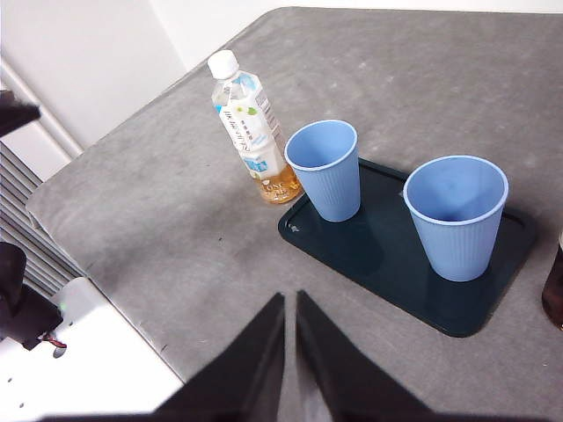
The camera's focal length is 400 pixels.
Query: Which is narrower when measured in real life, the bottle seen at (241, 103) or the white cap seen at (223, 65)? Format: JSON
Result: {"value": "white cap"}
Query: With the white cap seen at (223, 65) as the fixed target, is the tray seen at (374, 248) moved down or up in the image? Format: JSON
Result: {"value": "up"}
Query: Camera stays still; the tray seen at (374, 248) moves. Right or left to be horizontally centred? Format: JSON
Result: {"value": "left"}
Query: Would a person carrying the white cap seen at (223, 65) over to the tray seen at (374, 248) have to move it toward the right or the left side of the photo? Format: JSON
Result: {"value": "right"}
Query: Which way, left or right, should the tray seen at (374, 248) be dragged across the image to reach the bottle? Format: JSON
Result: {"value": "left"}
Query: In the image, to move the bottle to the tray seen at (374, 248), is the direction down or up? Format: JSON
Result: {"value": "down"}
